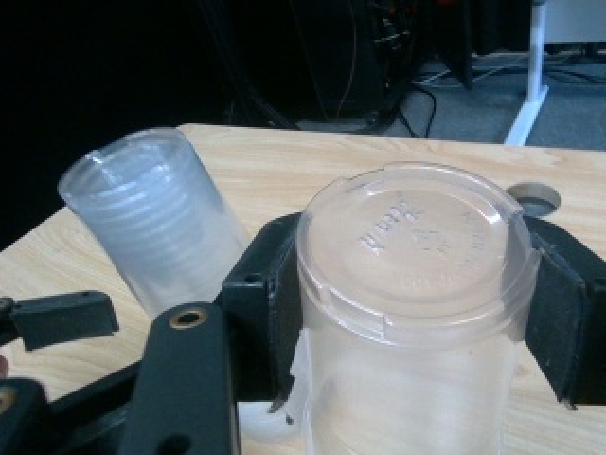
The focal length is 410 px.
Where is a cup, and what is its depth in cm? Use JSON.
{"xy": [137, 188], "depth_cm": 15.3}
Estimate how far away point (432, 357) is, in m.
0.076
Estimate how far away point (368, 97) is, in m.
1.644
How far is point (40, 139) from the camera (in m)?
1.011
